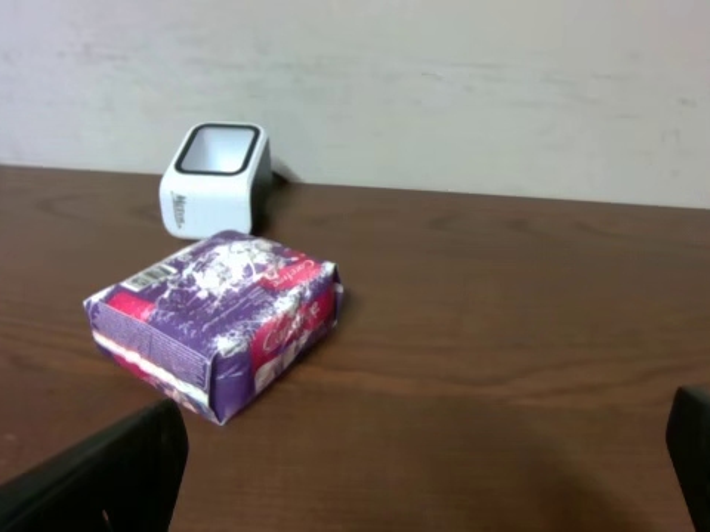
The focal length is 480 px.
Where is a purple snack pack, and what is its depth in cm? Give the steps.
Position in the image: (206, 324)
Opposite edges: (138, 376), (286, 246)
Size in the image = √((286 - 138)² + (376 - 246)²) = 197 px
Real size ≈ 12.7 cm
Depth = focal length · real size / size in the image = 480 · 12.7 / 197 = 30.9 cm
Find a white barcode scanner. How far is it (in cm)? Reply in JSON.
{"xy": [216, 179], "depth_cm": 45.4}
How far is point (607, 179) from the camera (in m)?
0.590
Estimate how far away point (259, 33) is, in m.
0.527
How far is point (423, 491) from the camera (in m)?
0.258
